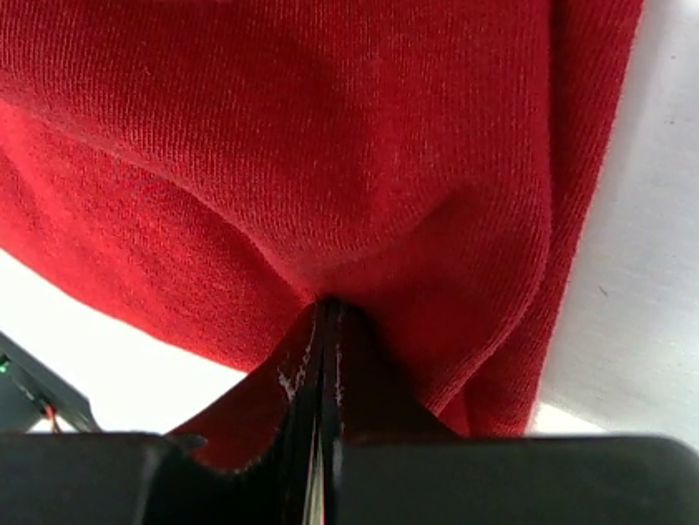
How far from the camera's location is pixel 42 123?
14.1 cm

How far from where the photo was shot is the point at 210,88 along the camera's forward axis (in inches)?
3.89

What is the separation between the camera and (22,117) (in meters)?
0.144

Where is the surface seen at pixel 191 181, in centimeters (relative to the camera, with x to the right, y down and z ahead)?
(-2.6, -1.3, 10.8)

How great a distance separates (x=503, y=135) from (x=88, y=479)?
0.216 feet

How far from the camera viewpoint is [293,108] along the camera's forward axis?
9.8 cm

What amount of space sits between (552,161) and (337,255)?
0.128 ft

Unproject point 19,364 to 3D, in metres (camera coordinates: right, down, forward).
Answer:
(-0.242, 0.075, 0.484)

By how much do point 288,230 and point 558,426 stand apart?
0.065m

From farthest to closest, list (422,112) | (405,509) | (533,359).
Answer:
1. (533,359)
2. (422,112)
3. (405,509)

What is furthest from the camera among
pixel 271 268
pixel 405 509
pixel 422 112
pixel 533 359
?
pixel 271 268

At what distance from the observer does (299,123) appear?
99mm

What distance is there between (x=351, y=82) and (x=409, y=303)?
0.134ft

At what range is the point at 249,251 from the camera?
13.5 cm

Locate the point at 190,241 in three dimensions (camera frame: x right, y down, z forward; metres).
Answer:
(-0.034, -0.004, 0.139)

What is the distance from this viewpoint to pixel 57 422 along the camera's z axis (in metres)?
0.520

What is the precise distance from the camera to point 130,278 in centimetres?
16.1

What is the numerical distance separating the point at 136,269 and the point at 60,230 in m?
0.027

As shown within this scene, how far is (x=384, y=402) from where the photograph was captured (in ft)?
0.293

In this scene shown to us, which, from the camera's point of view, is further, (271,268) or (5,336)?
(5,336)

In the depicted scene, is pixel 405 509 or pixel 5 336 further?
pixel 5 336

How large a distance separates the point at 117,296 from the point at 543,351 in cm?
11.3

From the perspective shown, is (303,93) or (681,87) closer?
(681,87)
